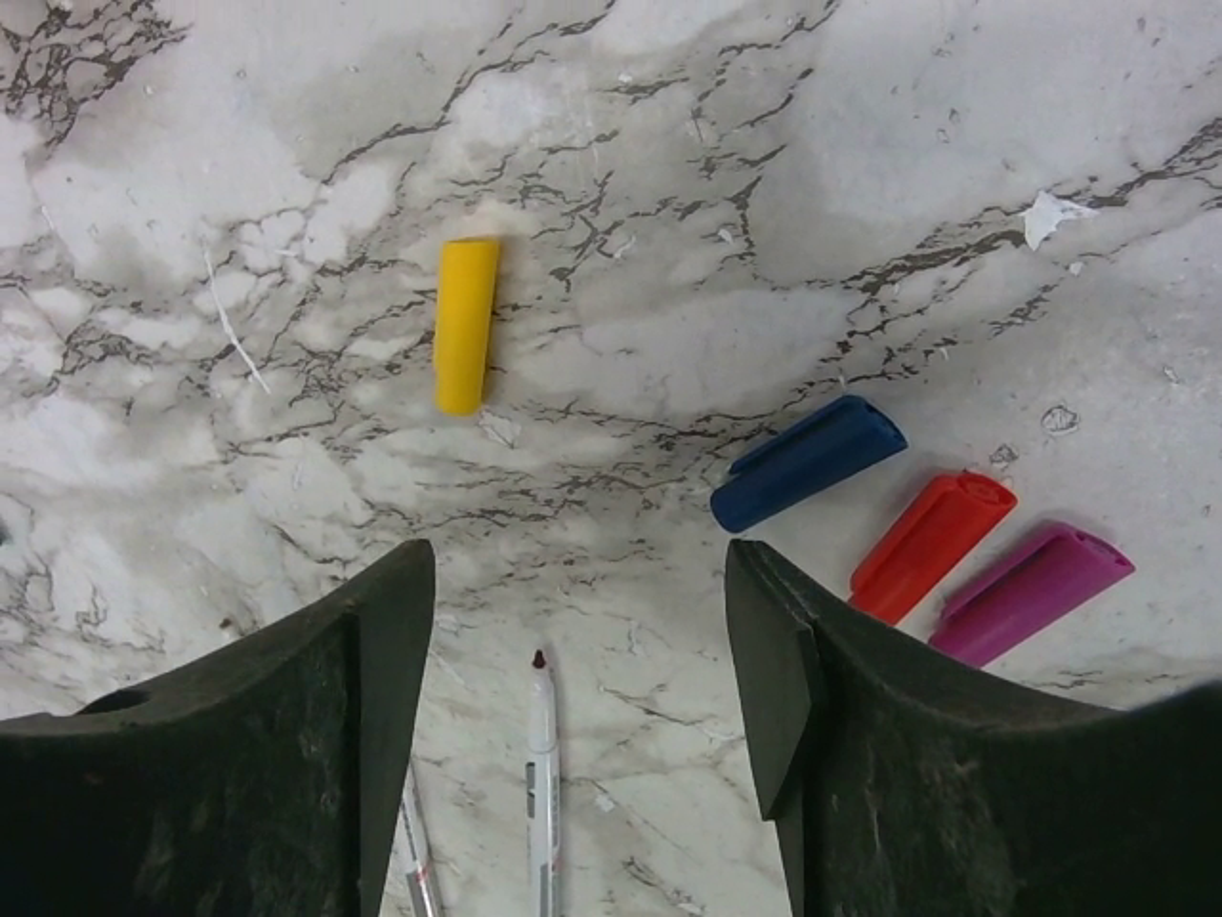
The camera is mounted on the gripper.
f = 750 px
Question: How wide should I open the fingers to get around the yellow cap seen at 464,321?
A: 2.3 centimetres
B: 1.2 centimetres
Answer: B

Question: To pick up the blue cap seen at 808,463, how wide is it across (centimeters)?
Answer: 1.4 centimetres

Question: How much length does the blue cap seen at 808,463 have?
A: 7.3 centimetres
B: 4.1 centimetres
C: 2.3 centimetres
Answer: B

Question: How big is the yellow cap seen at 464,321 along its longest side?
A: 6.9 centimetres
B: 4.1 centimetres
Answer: B

